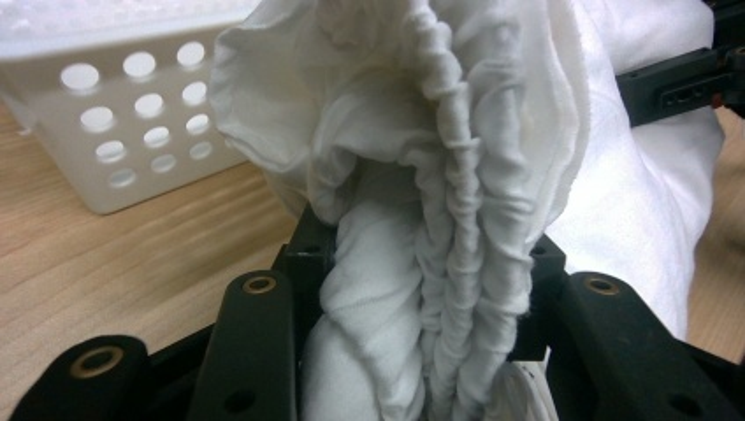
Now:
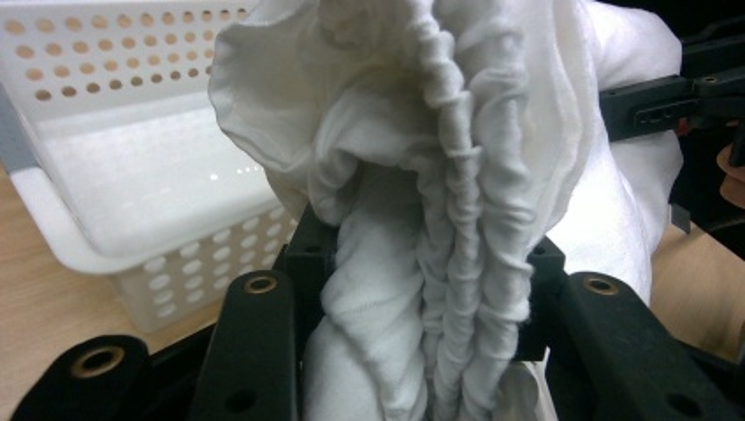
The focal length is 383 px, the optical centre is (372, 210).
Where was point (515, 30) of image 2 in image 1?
moved
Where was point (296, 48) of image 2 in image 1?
moved
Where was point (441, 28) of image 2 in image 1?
moved
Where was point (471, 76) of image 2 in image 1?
moved
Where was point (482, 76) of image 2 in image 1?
moved
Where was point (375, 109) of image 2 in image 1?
moved
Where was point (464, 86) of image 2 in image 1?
moved
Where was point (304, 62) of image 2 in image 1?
moved
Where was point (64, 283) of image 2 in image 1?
out of view
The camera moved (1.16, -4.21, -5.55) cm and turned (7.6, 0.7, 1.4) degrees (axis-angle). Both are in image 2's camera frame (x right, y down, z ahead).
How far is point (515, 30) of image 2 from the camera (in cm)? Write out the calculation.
Match in image 1: it moved, so can't triangulate
Depth ≈ 5.6 cm
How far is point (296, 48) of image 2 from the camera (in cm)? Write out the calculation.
Match in image 1: it moved, so can't triangulate
Depth ≈ 8.1 cm
